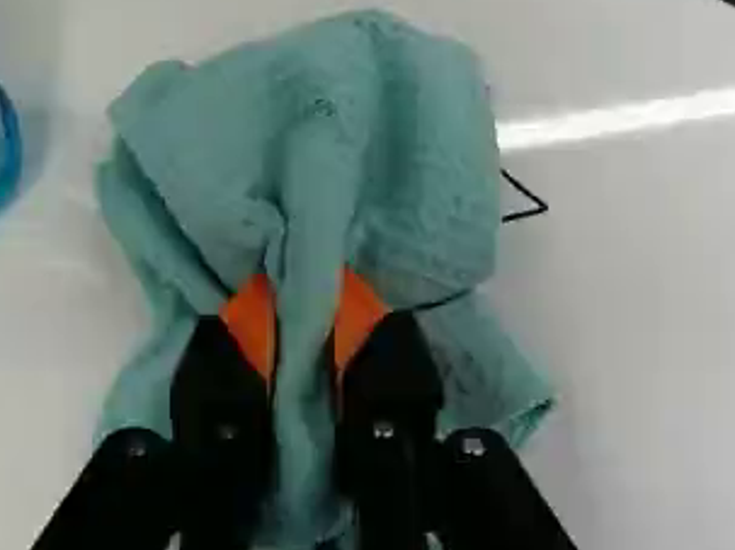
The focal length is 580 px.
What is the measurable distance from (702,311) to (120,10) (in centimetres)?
26.7

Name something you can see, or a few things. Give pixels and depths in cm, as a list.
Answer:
- gathered green towel [379,115]: 16.3 cm

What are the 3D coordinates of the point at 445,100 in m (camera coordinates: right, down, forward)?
(0.021, -0.049, 0.161)

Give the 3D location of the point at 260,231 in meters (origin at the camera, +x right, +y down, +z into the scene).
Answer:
(-0.028, -0.011, 0.149)

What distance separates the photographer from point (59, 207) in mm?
222

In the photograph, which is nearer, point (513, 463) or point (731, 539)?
point (513, 463)

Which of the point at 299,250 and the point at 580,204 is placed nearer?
the point at 299,250

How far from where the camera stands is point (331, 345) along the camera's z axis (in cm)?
13.5

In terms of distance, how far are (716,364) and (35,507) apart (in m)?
0.248

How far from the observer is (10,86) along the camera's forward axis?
0.754ft

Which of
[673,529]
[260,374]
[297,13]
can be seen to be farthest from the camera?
[297,13]

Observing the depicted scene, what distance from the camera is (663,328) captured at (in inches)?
9.05

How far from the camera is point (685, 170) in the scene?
9.50 inches

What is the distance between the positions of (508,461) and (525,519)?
0.014 m

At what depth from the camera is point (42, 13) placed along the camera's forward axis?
0.236 metres

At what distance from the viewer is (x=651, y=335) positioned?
22.9 cm

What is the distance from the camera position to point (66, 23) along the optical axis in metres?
0.236

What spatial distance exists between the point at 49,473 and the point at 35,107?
14.8 cm
